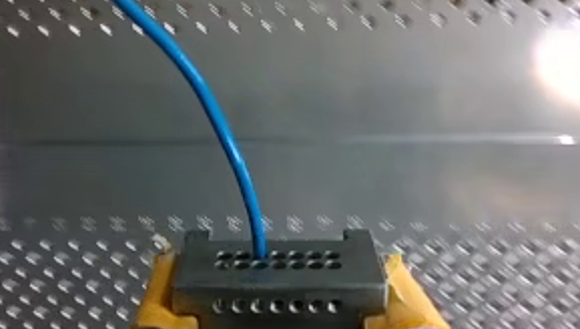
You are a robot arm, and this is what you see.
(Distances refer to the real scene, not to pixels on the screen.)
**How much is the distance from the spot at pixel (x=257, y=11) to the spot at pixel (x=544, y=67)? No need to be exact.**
17 centimetres

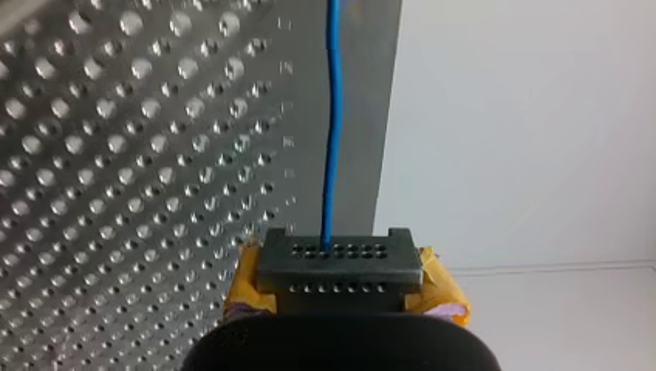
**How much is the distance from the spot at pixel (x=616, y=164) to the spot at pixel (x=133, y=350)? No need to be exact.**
114 centimetres

